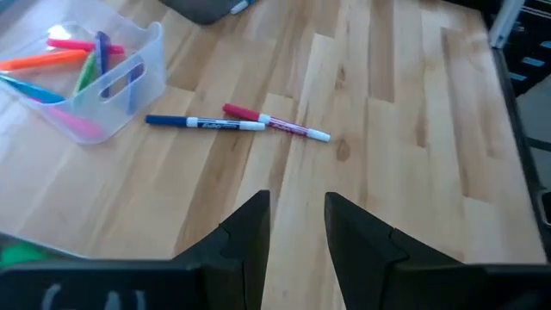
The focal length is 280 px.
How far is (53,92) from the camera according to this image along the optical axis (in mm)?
315

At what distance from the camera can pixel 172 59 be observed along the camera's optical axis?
0.370 m

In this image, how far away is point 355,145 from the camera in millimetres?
350

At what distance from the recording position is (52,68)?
1.089 ft

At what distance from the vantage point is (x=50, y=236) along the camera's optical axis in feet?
0.820

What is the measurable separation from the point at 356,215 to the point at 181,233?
22.6 cm

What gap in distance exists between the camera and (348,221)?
8.1 centimetres

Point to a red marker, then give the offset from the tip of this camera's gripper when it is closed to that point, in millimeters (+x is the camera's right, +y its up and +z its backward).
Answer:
(275, 123), offset (-12, 60, -230)

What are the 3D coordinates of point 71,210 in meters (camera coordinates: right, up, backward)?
(-0.196, -0.050, -0.263)

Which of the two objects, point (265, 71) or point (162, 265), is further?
point (265, 71)

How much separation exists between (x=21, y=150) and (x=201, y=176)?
0.601 ft

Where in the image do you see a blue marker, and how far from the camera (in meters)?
(207, 123), 0.322 meters

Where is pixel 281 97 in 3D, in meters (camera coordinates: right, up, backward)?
(0.005, 0.079, -0.368)

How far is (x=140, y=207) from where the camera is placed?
274 millimetres

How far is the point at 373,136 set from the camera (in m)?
0.362

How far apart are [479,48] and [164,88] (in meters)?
0.533

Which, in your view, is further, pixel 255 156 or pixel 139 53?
pixel 255 156

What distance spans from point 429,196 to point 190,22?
402 mm

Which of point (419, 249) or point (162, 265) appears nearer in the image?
point (162, 265)
